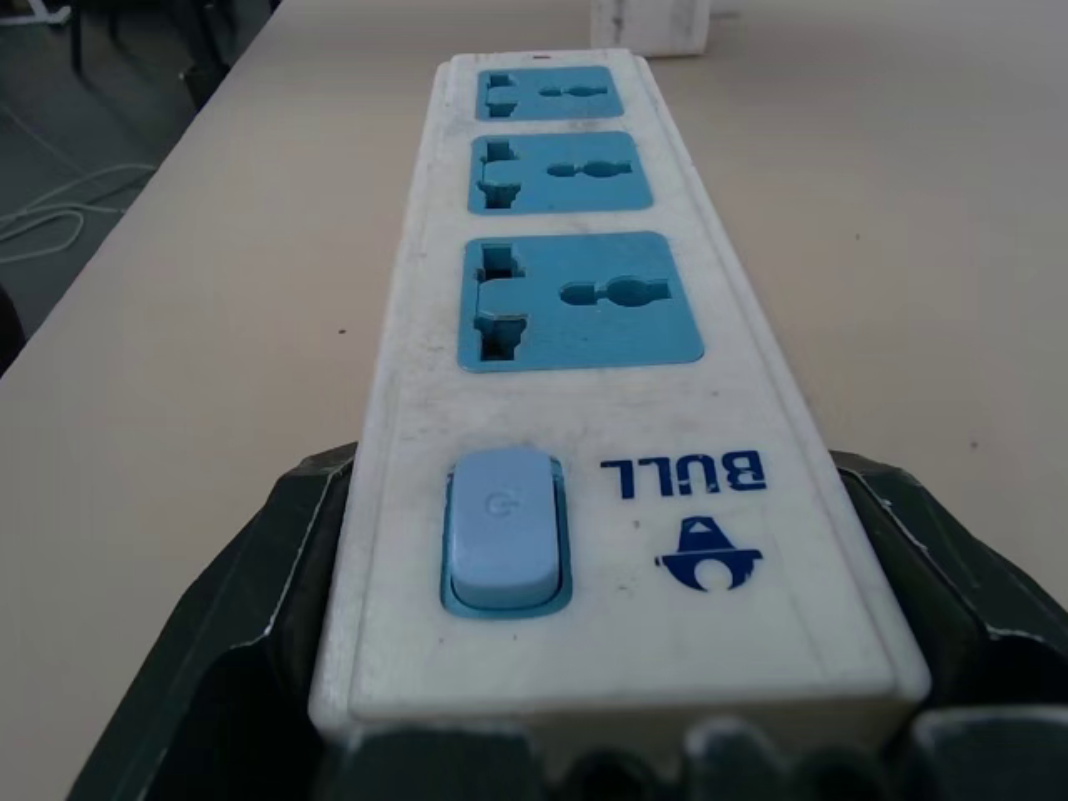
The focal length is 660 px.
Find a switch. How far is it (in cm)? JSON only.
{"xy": [503, 554], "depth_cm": 6.4}
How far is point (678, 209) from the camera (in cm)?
11.3
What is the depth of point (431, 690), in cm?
5.9
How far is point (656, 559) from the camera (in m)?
0.066
